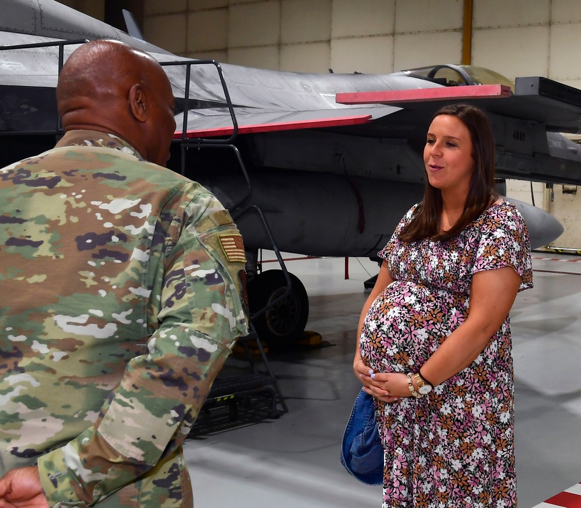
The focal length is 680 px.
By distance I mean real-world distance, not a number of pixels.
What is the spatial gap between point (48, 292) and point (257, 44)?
1887 centimetres

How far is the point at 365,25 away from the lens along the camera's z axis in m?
17.8

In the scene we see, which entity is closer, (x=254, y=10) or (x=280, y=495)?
(x=280, y=495)

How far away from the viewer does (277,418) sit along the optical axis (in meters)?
4.66

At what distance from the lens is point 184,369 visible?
4.02ft

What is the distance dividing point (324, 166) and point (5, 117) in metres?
2.61

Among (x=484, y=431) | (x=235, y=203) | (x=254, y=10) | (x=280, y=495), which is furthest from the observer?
(x=254, y=10)

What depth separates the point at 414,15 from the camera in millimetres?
17203

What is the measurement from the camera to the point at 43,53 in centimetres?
563

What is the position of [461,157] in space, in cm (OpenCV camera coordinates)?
(59, -33, 234)

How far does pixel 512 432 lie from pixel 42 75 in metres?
4.40

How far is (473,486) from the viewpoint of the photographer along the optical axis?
224 cm

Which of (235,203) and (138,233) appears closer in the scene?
(138,233)

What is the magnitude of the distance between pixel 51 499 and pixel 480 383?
1498mm

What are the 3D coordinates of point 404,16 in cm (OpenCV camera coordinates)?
(290, -603, 1733)

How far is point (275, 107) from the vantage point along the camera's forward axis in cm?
685

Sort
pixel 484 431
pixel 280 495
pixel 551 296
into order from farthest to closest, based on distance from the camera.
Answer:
pixel 551 296, pixel 280 495, pixel 484 431

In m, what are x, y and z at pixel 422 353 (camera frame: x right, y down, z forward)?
(0.44, 0.33, 2.28)

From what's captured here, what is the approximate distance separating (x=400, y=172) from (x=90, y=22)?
3219 mm

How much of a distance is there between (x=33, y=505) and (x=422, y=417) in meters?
1.44

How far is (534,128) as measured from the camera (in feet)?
19.6

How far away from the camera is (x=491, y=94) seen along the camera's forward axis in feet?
13.2
